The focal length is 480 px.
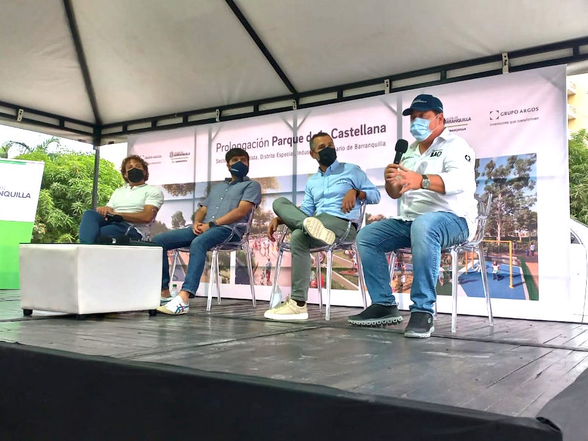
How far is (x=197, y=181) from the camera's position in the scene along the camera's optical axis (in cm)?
527

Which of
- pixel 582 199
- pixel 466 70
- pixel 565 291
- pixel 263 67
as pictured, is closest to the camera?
pixel 565 291

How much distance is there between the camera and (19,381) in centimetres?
157

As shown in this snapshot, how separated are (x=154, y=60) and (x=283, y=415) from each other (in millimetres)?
4344

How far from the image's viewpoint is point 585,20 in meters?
3.07

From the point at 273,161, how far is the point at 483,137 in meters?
2.02

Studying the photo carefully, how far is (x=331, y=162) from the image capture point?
3.26m

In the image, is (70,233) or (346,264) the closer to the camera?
(346,264)

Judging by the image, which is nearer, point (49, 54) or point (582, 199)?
point (49, 54)

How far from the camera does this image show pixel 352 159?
416 cm

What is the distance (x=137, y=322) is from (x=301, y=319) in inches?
36.0

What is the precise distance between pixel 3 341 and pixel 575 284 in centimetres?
324

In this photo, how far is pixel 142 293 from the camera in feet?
9.73

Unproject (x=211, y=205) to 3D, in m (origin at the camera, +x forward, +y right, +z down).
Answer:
(3.84, -0.65, -0.12)

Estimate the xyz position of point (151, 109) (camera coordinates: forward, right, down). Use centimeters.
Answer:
(534, -155, -122)

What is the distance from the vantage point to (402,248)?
2731mm

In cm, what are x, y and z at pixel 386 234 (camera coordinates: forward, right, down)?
(260, 51, 8)

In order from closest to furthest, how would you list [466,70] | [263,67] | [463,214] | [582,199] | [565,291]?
[463,214] → [565,291] → [466,70] → [263,67] → [582,199]

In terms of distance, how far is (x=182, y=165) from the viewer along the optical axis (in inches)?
212

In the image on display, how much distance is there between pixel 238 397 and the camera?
113 cm

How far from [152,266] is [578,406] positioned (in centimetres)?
252

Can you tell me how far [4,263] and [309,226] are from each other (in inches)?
160

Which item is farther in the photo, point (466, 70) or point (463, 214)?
point (466, 70)
